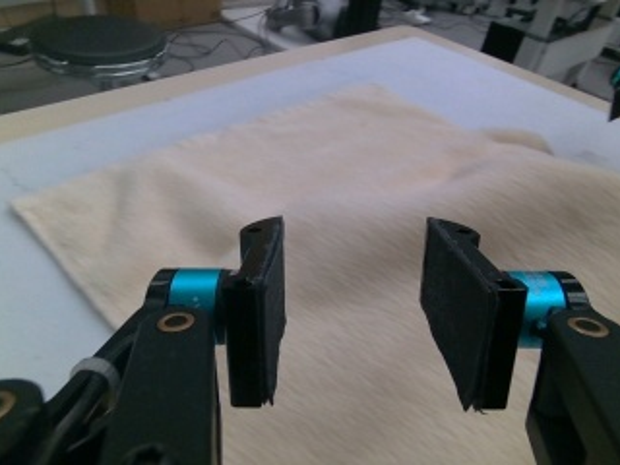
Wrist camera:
- Tell me the distance between the camera and the spot at (531, 51).
a. 871 millimetres
b. 1593 millimetres
- b. 1593 millimetres
- I want to know how far the spot at (47, 62) is from the camera.
a. 968 millimetres
b. 508 millimetres
c. 1845 millimetres
- a. 968 millimetres
- How far away from the viewer does the spot at (287, 109) sit?
a. 618 millimetres
b. 390 millimetres
- b. 390 millimetres
